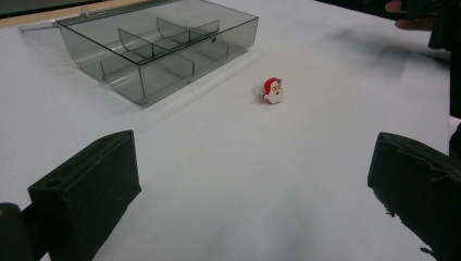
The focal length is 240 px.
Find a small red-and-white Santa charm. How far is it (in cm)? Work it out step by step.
Position in the image: (273, 96)
Edge pixels: (273, 77), (273, 103)
Span in the image = 103 - 77 = 26 px
Physical span ~ 2.6 cm
Depth = focal length * physical span / span in the image = 240 * 2.6 / 26 = 24.0 cm
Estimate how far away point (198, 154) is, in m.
0.18
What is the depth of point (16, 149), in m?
0.17
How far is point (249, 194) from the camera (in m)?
0.16
